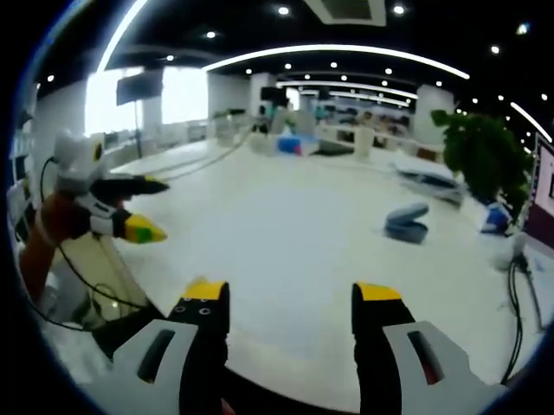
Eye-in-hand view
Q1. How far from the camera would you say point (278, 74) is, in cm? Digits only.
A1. 490.7

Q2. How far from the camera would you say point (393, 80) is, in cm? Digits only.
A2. 386.3

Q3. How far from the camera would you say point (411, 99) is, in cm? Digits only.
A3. 405.7

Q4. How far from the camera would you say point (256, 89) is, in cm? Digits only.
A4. 505.5

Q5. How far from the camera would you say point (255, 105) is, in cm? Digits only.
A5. 520.7

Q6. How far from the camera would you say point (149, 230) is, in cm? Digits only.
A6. 15.0

